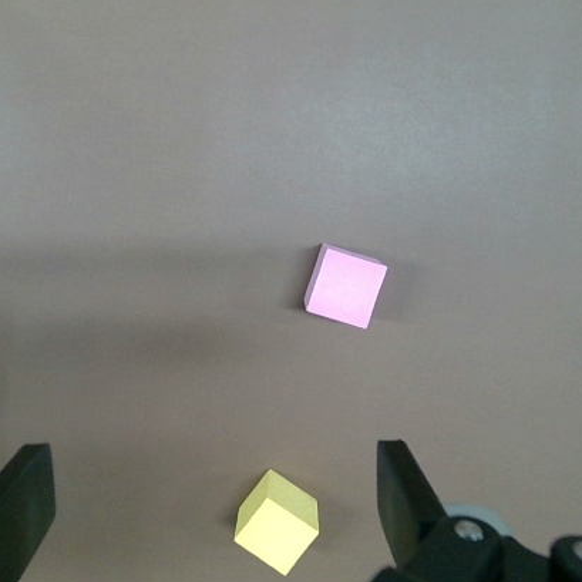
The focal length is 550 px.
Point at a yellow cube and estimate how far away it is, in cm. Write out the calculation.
Location: (279, 517)
Edge pixels: (255, 555), (300, 489)
Span in pixels = √((300 - 255)² + (555 - 489)²) = 80 px
Actual span ≈ 7.8 cm
Distance from the camera = focal length × actual span / span in pixels = 550 × 7.8 / 80 = 53.6 cm
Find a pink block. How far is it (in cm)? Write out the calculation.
Location: (345, 283)
Edge pixels: (334, 319), (355, 253)
Span in pixels = √((355 - 334)² + (319 - 253)²) = 69 px
Actual span ≈ 6.4 cm
Distance from the camera = focal length × actual span / span in pixels = 550 × 6.4 / 69 = 51.0 cm
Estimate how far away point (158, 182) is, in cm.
57.1
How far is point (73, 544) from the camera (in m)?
0.620
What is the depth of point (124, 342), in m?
0.591
